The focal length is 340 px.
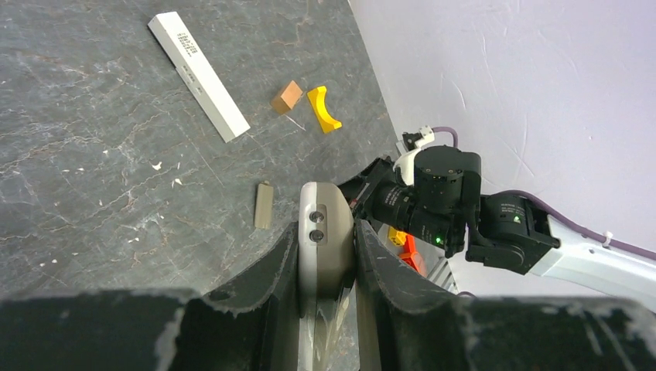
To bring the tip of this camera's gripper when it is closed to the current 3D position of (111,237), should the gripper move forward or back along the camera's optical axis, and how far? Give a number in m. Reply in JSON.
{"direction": "forward", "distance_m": 0.137}

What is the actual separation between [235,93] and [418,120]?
511mm

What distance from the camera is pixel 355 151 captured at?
648 mm

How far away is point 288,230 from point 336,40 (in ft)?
2.178

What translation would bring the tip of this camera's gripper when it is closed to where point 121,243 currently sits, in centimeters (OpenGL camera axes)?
(-18.4, -3.2, -14.3)

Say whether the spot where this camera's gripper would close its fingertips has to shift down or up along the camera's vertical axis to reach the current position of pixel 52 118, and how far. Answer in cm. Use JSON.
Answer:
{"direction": "up", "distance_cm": 7.5}

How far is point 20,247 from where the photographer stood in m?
0.240

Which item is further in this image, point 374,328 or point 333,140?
point 333,140

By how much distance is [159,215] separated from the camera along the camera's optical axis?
0.324 metres

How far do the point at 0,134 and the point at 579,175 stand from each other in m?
0.859

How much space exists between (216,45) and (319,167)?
0.228 m

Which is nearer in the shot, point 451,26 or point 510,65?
point 510,65

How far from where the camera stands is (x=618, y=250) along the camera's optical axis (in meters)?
0.349

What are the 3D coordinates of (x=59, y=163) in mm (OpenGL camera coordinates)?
(-224, 19, -271)

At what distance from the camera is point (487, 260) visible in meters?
0.359

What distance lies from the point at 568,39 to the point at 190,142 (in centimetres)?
70.7

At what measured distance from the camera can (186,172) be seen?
357mm

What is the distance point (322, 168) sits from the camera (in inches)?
21.69

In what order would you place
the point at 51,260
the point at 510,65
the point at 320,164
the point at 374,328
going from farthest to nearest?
1. the point at 510,65
2. the point at 320,164
3. the point at 51,260
4. the point at 374,328

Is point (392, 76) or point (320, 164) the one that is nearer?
point (320, 164)

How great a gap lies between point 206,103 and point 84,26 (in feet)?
0.418

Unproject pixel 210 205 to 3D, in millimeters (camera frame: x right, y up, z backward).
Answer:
(-136, -21, -369)

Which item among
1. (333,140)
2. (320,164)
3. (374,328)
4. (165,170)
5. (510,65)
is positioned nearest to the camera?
(374,328)

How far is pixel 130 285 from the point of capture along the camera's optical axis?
28.9 cm

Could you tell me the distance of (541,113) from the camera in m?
0.686

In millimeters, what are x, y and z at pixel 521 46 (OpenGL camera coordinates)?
(386, 288, -682)

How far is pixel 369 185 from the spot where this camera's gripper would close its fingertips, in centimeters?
28.8
